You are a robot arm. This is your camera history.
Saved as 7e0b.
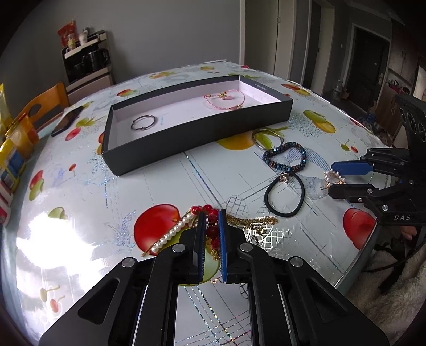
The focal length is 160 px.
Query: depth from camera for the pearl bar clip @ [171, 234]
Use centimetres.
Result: Roughly 13.4 cm
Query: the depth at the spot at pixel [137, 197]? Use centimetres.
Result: Roughly 16.5 cm
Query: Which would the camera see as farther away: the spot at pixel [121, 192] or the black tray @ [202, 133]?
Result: The black tray @ [202, 133]
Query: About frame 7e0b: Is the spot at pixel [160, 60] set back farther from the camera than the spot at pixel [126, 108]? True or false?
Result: True
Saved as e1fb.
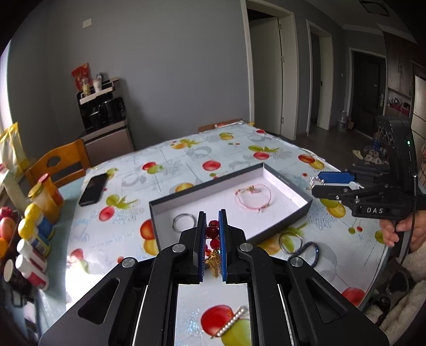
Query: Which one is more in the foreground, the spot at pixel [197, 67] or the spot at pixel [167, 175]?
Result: The spot at pixel [167, 175]
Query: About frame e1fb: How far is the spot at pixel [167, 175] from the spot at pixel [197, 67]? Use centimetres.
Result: Roughly 128.3 cm
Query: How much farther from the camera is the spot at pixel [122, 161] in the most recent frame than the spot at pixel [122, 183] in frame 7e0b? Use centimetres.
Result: 40.1 cm
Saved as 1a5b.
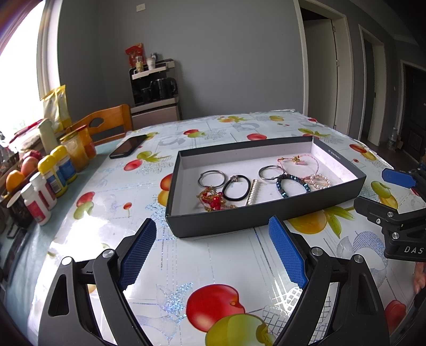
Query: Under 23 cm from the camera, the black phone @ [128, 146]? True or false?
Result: False
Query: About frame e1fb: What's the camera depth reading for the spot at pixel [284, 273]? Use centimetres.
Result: Roughly 6.5 cm
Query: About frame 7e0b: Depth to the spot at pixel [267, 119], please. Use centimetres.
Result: Roughly 23.8 cm
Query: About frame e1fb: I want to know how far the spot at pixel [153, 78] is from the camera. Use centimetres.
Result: Roughly 116.3 cm
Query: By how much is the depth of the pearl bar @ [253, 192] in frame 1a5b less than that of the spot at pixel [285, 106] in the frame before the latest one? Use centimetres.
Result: 196.2 cm
